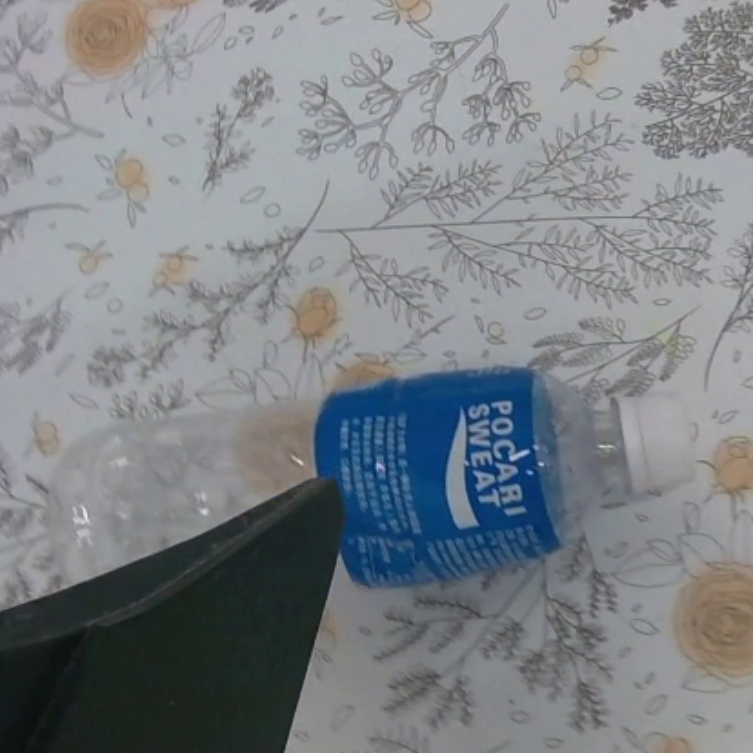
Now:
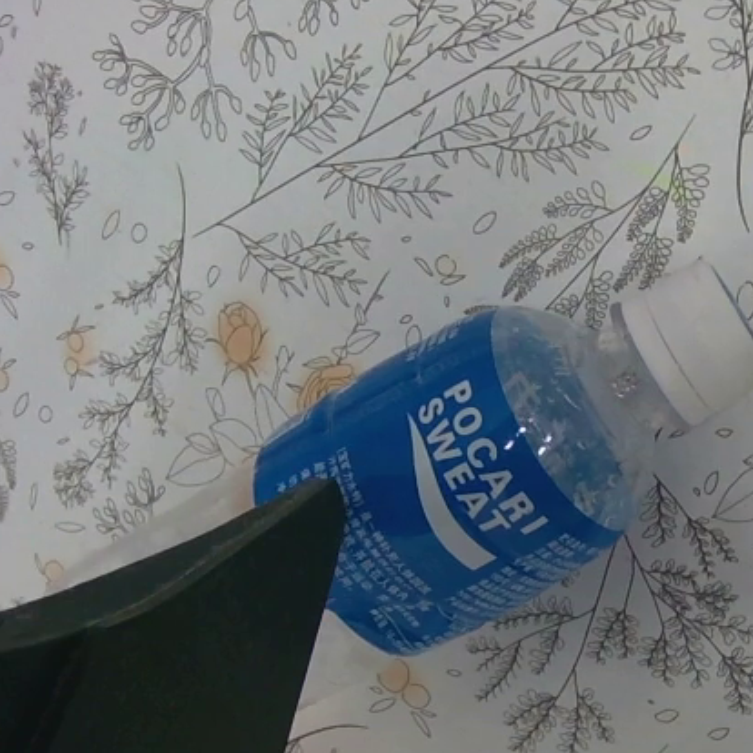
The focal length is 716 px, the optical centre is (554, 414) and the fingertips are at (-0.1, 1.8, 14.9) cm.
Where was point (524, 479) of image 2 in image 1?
[523, 477]
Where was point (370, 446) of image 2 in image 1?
[423, 418]
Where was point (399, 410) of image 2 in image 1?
[454, 403]
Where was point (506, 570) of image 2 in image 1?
[479, 537]
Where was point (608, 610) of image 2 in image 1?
[508, 618]
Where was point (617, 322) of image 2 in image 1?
[613, 409]
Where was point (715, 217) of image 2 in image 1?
[688, 373]
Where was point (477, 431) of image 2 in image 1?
[506, 435]
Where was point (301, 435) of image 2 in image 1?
[368, 395]
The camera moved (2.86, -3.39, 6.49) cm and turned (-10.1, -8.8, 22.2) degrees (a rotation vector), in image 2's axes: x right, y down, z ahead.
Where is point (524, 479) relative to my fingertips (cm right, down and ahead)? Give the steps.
In image 1: (523, 477)
Lens distortion: small
Without the rotation = (523, 477) rotated by (10.1, 8.8, -22.2) degrees = (633, 339)
Disparity in y = 339 - 479 = -140 px
Pixels from centre = 339 - 414 = -75 px
Depth = (focal length · move down - pixels from centre · move ahead) / disparity = (716 · (-3.39) - (-75) · 6.49) / (-140) = (-2427.24 - (-486.75)) / (-140) = -1940.49 / (-140) = 13.9 cm
Right of the camera = (x - centre x) · depth / focal length = (524 - 554) · 13.9 / 716 = -0.6 cm
Down from the camera = (y - centre y) · depth / focal length = (479 - 414) · 13.9 / 716 = 1.3 cm
From the fingertips = (right, down, depth) - fingertips = (-0.6, 1.3, 13.9) - (-0.1, 1.8, 14.9) = (-0.5, -0.5, -1.0) cm
Between the fingers? maybe
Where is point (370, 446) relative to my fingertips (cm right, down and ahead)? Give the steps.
In image 1: (423, 418)
Lens distortion: small
Without the rotation = (423, 418) rotated by (10.1, 8.8, -22.2) degrees = (518, 323)
Disparity in x = 518 - 370 = 148 px
Pixels from centre = 518 - 554 = -36 px
Depth = (focal length · move right - pixels from centre · move ahead) / disparity = (716 · 2.86 - (-36) · 6.49) / 148 = (2047.76 - (-233.64)) / 148 = 2281.4 / 148 = 15.4 cm
Right of the camera = (x - centre x) · depth / focal length = (370 - 554) · 15.4 / 716 = -4.0 cm
Down from the camera = (y - centre y) · depth / focal length = (446 - 414) · 15.4 / 716 = 0.7 cm
From the fingertips = (right, down, depth) - fingertips = (-4.0, 0.7, 15.4) - (-0.1, 1.8, 14.9) = (-3.9, -1.1, 0.5) cm
Between the fingers? maybe
